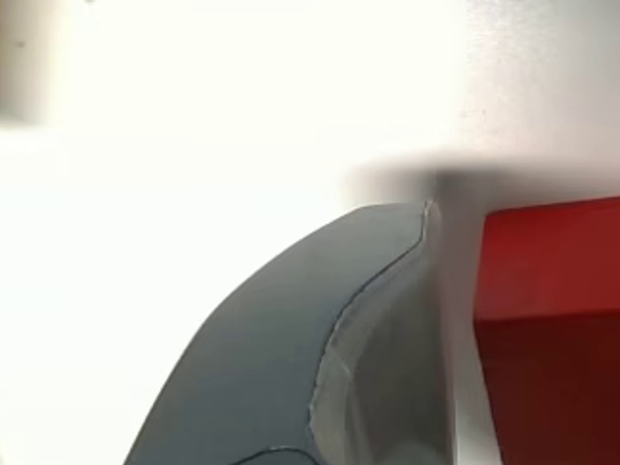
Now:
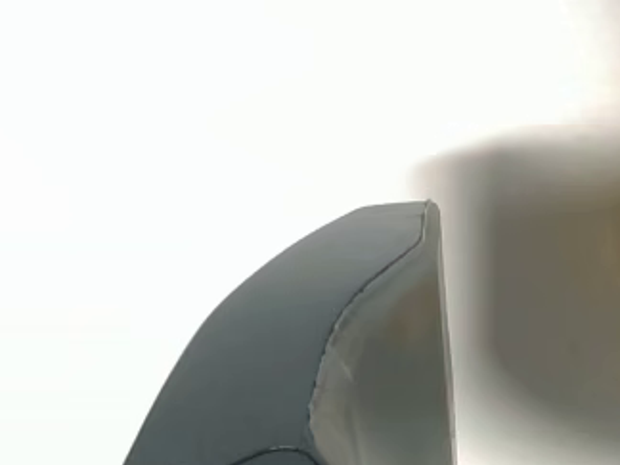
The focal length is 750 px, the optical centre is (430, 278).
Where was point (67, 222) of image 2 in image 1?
out of view
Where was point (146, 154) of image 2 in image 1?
out of view
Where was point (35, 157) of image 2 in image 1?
out of view
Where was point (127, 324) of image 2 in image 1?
out of view
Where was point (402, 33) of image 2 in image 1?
out of view
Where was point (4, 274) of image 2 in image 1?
out of view
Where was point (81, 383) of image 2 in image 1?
out of view
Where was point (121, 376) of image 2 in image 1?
out of view
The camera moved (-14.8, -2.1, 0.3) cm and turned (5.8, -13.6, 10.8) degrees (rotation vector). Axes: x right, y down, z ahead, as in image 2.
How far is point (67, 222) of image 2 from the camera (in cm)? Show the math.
In image 1: out of view, so can't triangulate
Depth: about 20.9 cm
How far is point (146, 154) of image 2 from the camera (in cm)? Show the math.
In image 1: out of view, so can't triangulate
Depth: about 19.2 cm
